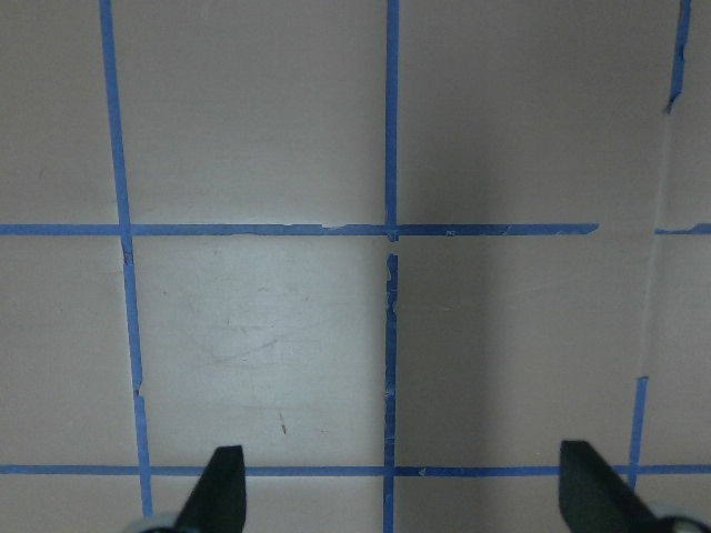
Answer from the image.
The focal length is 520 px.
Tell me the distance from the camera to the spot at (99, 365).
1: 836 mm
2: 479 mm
2
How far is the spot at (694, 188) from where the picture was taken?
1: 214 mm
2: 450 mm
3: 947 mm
2
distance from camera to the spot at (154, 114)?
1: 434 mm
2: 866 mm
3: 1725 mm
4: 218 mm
1
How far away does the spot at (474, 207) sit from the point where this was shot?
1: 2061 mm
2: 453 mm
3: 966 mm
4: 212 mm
2
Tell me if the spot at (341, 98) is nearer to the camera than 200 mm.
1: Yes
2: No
2
